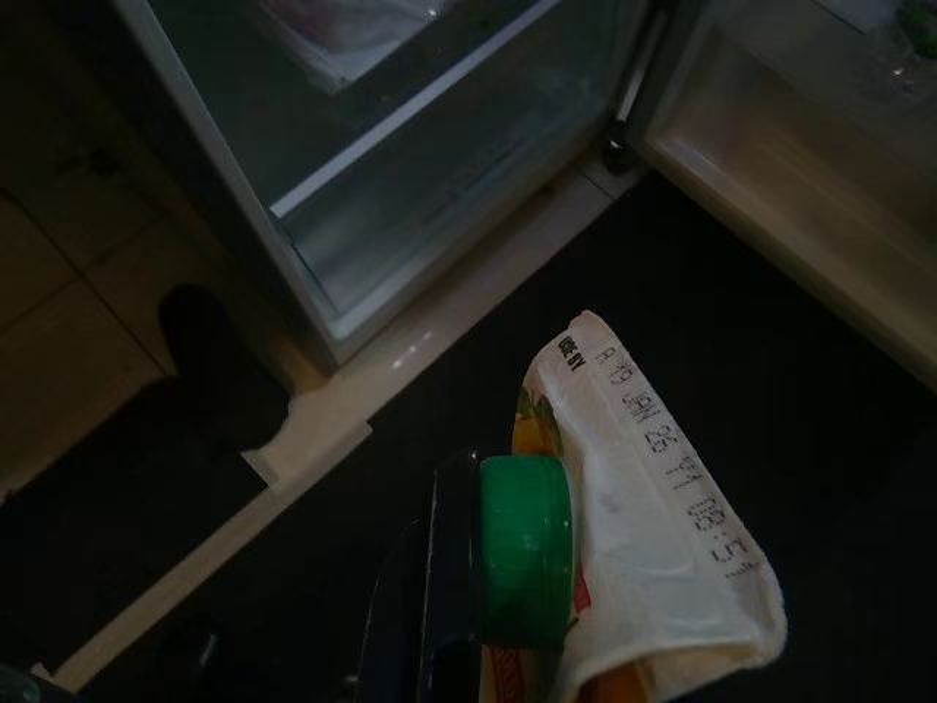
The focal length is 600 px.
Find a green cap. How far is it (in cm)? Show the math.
Location: (524, 489)
Endpoints: (527, 456), (527, 648)
Size in the image = 648 - 456 = 192 px
Actual size ≈ 2.8 cm
Distance from the camera = focal length × actual size / size in the image = 600 × 2.8 / 192 = 8.8 cm
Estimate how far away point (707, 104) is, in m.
0.666
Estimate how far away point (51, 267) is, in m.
0.726
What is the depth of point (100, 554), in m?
0.631
